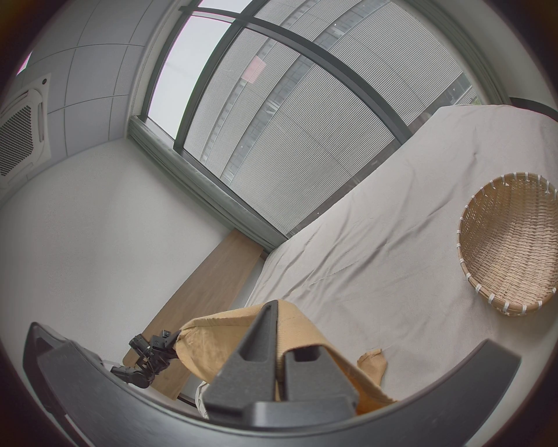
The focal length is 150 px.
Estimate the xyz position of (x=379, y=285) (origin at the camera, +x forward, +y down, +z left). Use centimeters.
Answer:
(36.1, 17.6, -29.0)

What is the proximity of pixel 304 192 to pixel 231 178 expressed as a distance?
768 millimetres

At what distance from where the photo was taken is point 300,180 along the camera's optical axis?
130.1cm

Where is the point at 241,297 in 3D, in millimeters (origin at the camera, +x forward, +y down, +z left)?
(1157, 611, 308)

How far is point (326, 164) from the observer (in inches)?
45.71

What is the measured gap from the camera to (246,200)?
1.583 meters

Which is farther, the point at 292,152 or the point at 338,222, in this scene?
the point at 292,152

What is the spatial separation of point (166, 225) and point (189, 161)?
747 millimetres

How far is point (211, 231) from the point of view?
1433 mm

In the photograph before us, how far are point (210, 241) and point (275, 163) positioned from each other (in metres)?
0.943

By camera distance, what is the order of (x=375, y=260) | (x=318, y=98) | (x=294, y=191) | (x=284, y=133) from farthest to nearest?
(x=294, y=191) → (x=284, y=133) → (x=318, y=98) → (x=375, y=260)

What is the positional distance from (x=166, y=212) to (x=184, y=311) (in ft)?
2.983

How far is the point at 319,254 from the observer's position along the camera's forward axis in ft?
2.545

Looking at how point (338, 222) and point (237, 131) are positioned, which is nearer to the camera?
point (338, 222)

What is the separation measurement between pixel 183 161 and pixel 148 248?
3.015 ft

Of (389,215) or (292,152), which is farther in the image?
(292,152)

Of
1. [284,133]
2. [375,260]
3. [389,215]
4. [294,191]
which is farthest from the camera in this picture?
[294,191]

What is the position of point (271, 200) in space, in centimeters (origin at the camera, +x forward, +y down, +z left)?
(149.2, -23.8, 7.1)

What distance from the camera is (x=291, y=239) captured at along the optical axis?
4.631 feet

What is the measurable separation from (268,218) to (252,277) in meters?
0.635

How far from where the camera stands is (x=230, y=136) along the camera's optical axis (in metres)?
1.264

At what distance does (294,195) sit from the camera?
139.2 centimetres

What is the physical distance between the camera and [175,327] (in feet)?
2.447
